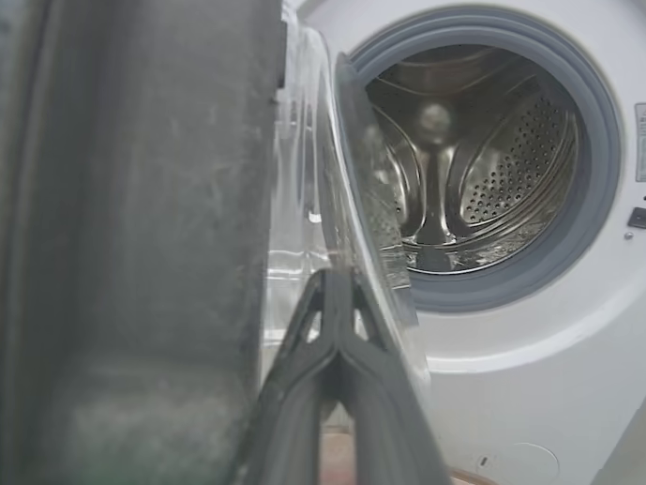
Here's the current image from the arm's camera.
Input: Tell me the distance between pixel 557,380 and pixel 452,295. (Unit: centimetres) A rough figure will do.
Output: The distance separating pixel 557,380 and pixel 452,295 is roughly 17 cm.
Input: Of pixel 585,26 and pixel 557,380, which has the smaller depth?
Output: Of the two, pixel 585,26 and pixel 557,380, the one nearest the camera is pixel 585,26.
Input: How far is pixel 571,390 from where the picture was taken in centimetres? A rough figure will do.
Output: Along the camera's viewing axis, pixel 571,390 is 57 cm out.
Input: What is the distance between the camera and pixel 430,128 in centimetres? A rough figure will do.
Output: From the lens, pixel 430,128 is about 84 cm away.
Input: Depth reading at pixel 452,295 in centimetres? A rough figure will do.
Output: The camera is separated from pixel 452,295 by 56 cm.
Input: Pixel 430,128 and pixel 610,178: distance in centimetres? A rough figure will do.
Output: The distance of pixel 430,128 from pixel 610,178 is about 41 cm.
